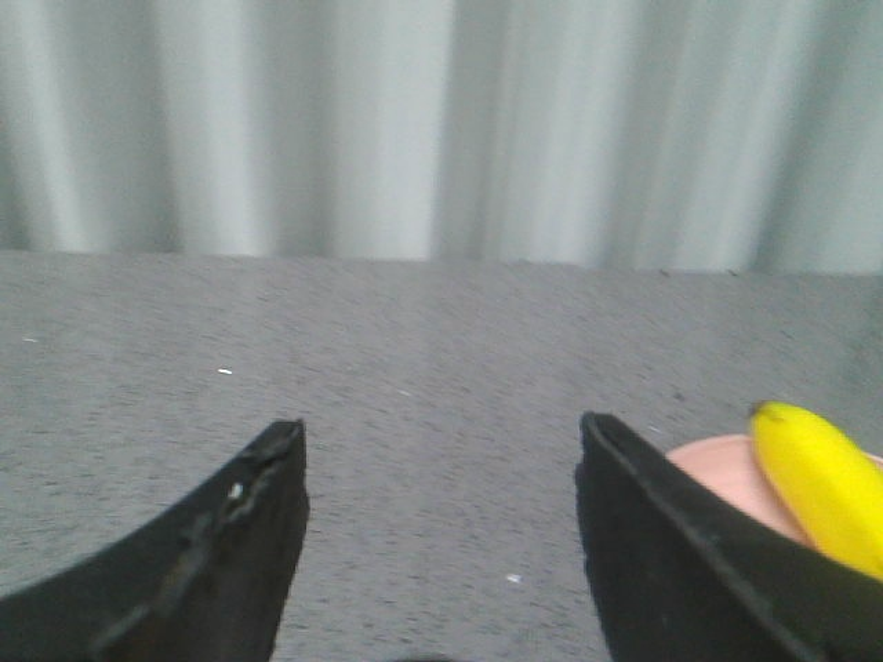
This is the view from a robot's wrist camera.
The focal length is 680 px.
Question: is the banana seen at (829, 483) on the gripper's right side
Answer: yes

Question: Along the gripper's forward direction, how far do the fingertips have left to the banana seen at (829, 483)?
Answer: 16.5 cm

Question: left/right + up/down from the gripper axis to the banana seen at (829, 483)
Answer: 17.9 cm right, 11.5 cm down

